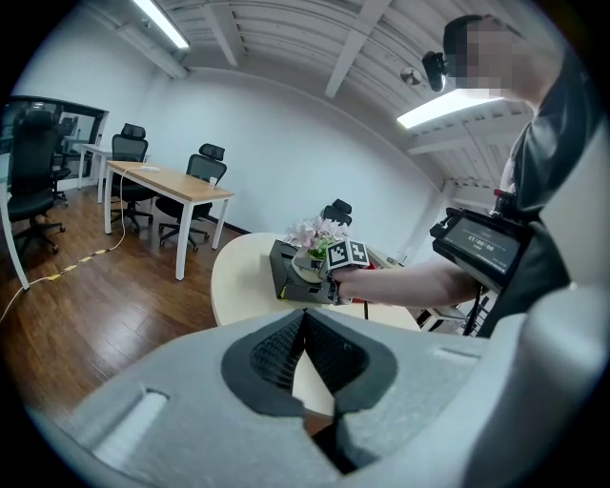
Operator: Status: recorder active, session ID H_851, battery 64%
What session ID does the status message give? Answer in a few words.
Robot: H_851
Operator: The point seen at x=284, y=277 closer than point x=424, y=255? Write 1 for yes and 0 for no.
Robot: 1
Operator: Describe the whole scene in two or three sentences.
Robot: This is a wide-angle view of an office-like room with a wooden floor, desks and chairs. A person on the right, wearing a device on the forearm, reaches toward a pale table with pink and white flowers and a dark object on it. A gripper fills the bottom of the view.
Operator: checking depth order, point x=382, y=258 or the point seen at x=308, y=274 nearer the camera?
Robot: the point seen at x=308, y=274
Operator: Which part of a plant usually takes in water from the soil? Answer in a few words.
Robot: The roots
Operator: Pick the nearer of point x=300, y=158 and point x=200, y=201.
Robot: point x=200, y=201
Operator: In this picture, how far from the camera is point x=312, y=181 in feet?
Robot: approximately 7.3 ft
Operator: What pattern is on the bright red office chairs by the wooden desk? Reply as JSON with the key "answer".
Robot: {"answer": "The office chairs by the wooden desk are not bright red; they are black."}
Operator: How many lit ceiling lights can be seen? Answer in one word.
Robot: Two
